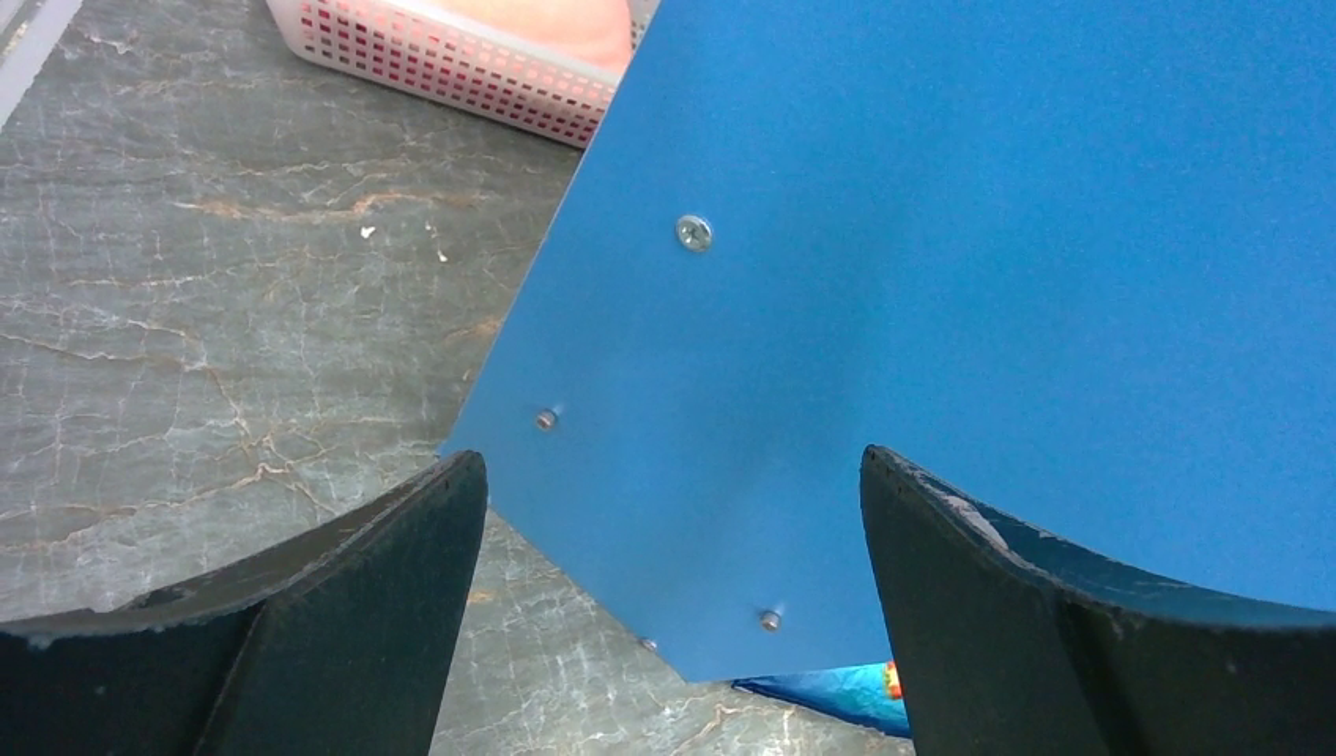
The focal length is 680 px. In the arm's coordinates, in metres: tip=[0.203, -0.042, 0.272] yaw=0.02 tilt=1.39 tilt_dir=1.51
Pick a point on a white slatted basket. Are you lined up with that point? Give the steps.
White slatted basket: pixel (400, 43)
Where the gripper would land if it went straight down: (463, 629)
Offset right in the picture ≈ -0.099 m
Offset up in the picture ≈ 0.341 m
Picture right, in the arm's axes = (cos(yaw), sin(yaw)) = (cos(0.02), sin(0.02)) = (1.000, 0.020)
Picture up, in the arm's axes = (-sin(yaw), cos(yaw)) = (-0.020, 1.000)
Move = offset right · picture right + offset up · picture up = -0.099 · (1.000, 0.020) + 0.341 · (-0.020, 1.000) = (-0.106, 0.339) m
Goal = tip + move = (0.203, -0.042) + (-0.106, 0.339) = (0.097, 0.297) m
Length of the move = √((-0.106)² + 0.339²) = 0.355 m
Lined up (within 0.02 m)? 0.355 ≥ 0.02, so no
